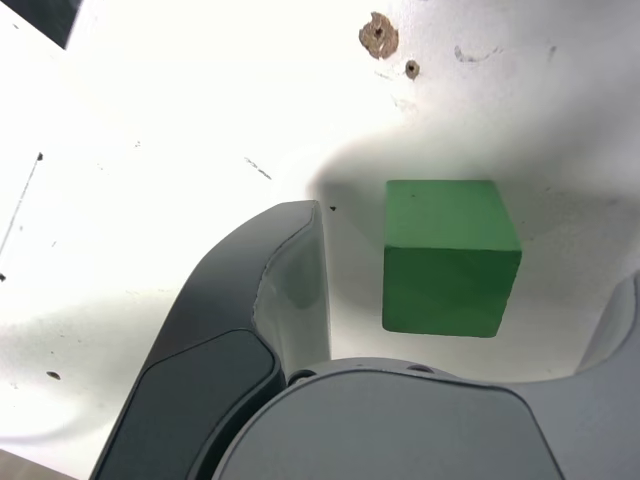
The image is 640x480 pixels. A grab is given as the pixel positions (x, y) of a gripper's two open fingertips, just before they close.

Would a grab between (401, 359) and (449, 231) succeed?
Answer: No

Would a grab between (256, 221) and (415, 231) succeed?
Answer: No

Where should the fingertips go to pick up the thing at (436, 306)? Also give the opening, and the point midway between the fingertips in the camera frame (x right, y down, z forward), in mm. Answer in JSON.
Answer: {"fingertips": [[356, 236], [524, 242]], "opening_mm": 61, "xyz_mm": [45, -1, 146]}

